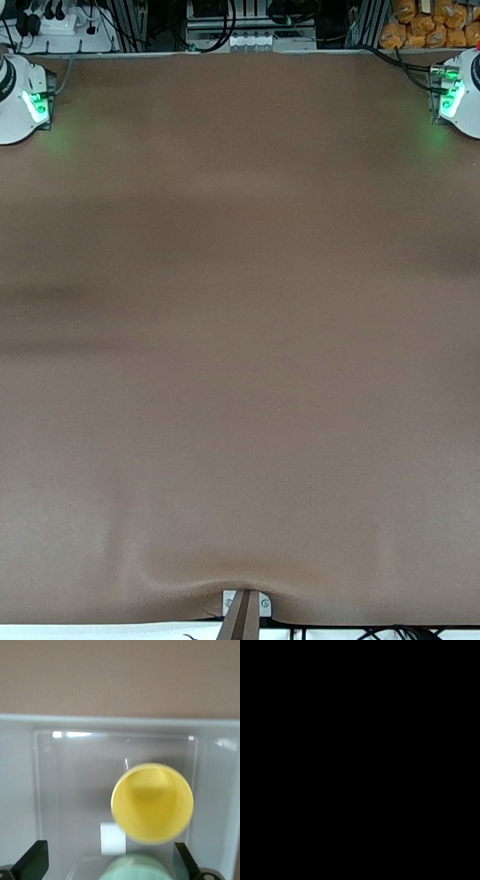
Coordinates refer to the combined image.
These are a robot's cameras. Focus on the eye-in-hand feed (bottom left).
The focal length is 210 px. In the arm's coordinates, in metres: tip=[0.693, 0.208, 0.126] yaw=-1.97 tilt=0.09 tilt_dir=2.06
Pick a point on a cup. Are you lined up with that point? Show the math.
Cup: pixel (152, 804)
Where the gripper would land: (117, 827)
Gap right in the image ≈ 0.038 m
Gap up in the image ≈ 0.004 m
Image right, in the arm's axes = (cos(yaw), sin(yaw)) = (cos(-1.97), sin(-1.97)) = (-0.389, -0.921)
Image up, in the arm's axes = (-sin(yaw), cos(yaw)) = (0.921, -0.389)
Move = gap right × image right + gap up × image up = 0.038 × (-0.389, -0.921) + 0.004 × (0.921, -0.389) = (-0.011, -0.037) m
Goal = tip + move = (0.693, 0.208) + (-0.011, -0.037) = (0.682, 0.171) m
Length of the move = √((-0.011)² + (-0.037)²) = 0.039 m
Lined up (within 0.02 m)? 0.039 ≥ 0.02, so no
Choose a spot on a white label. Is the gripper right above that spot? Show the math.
White label: pixel (112, 838)
Where the gripper would land: (117, 827)
Gap right in the image ≈ -0.016 m
Gap up in the image ≈ -0.054 m
Image right, in the arm's axes = (cos(yaw), sin(yaw)) = (cos(-1.97), sin(-1.97)) = (-0.389, -0.921)
Image up, in the arm's axes = (-sin(yaw), cos(yaw)) = (0.921, -0.389)
Move = gap right × image right + gap up × image up = -0.016 × (-0.389, -0.921) + (-0.054) × (0.921, -0.389) = (-0.044, 0.036) m
Goal = tip + move = (0.693, 0.208) + (-0.044, 0.036) = (0.649, 0.244) m
Length of the move = √((-0.044)² + 0.036²) = 0.057 m
Lined up (within 0.02 m)? 0.057 ≥ 0.02, so no
